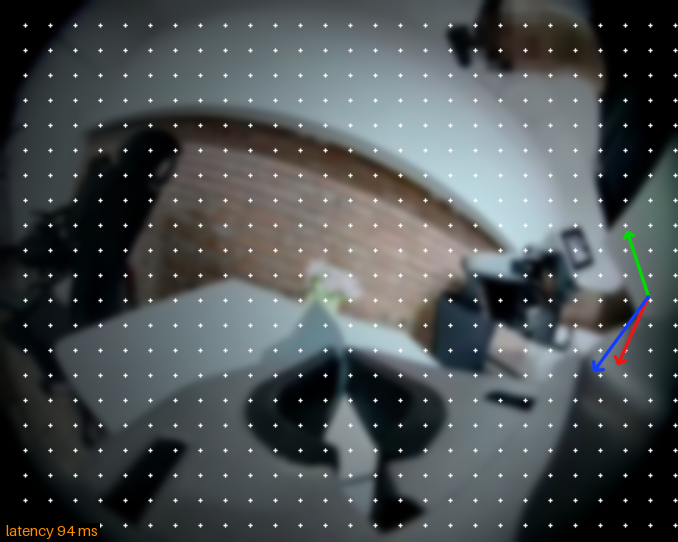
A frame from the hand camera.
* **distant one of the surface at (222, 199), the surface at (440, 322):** the surface at (440, 322)
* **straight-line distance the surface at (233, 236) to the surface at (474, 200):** 1122 millimetres
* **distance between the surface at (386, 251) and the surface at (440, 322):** 425 millimetres
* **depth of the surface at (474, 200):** 603 millimetres
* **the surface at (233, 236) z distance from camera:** 606 millimetres
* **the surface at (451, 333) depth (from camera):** 662 millimetres
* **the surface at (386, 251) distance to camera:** 710 millimetres
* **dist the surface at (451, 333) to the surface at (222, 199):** 1236 millimetres
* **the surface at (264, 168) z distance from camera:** 590 millimetres
